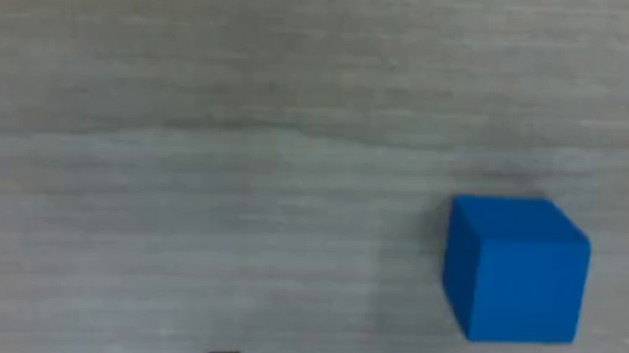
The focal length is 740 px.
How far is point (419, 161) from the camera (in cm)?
18.5
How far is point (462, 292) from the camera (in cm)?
17.5
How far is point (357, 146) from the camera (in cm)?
18.3
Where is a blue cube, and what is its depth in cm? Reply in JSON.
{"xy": [516, 256], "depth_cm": 16.4}
